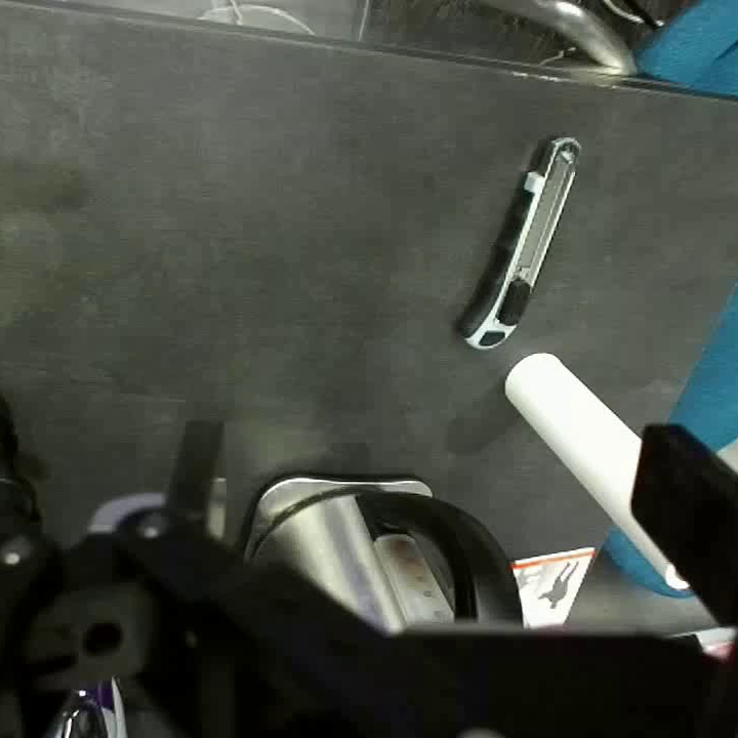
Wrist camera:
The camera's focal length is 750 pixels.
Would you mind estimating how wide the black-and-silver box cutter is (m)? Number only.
0.037
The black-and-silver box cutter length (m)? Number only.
0.162
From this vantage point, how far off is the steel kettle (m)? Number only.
0.585
